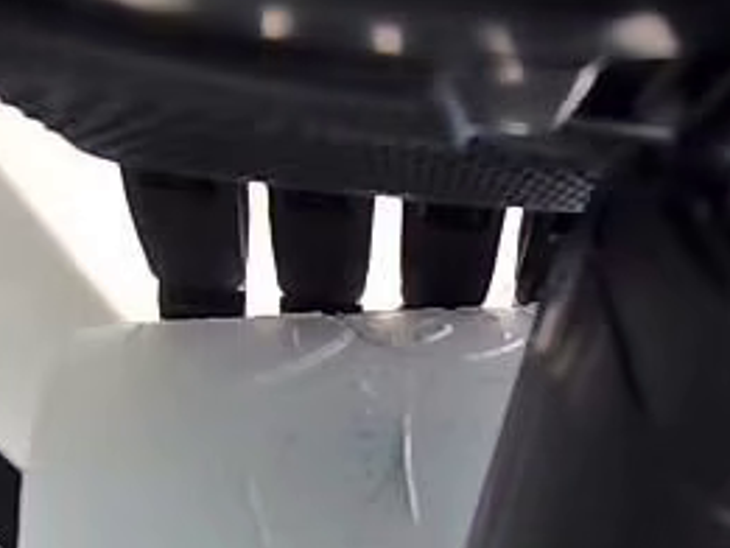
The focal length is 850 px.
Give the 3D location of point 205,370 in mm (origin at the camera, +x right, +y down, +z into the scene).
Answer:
(-20, 12, 109)

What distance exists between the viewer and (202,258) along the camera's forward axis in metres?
0.135

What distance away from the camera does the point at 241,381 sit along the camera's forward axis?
0.107 m

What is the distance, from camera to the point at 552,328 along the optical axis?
61mm

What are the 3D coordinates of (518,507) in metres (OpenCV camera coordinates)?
(0.011, 0.018, 0.061)

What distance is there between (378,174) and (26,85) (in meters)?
0.032

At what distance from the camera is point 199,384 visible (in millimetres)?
108

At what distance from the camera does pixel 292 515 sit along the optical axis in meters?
0.097

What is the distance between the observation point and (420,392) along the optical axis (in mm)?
103

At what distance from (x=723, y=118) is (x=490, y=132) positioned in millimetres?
16

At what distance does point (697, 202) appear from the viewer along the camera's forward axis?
5.3 cm

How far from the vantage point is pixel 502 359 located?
104 millimetres

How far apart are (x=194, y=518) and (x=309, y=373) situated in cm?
2.2

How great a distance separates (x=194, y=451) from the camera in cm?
10.2

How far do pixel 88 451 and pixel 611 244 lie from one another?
0.234ft

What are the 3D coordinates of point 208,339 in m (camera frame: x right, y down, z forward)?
(-0.020, 0.009, 0.113)

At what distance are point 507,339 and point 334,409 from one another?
0.077ft

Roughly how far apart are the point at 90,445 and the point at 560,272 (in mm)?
65
